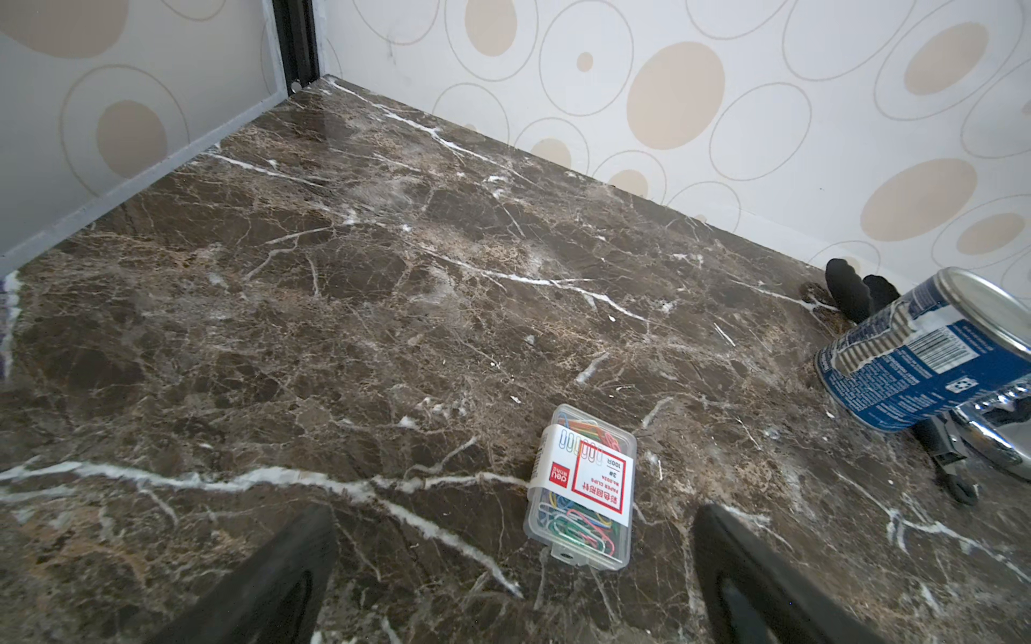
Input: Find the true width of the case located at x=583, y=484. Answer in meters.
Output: 0.057 meters
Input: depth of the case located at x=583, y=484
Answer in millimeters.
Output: 189 millimeters
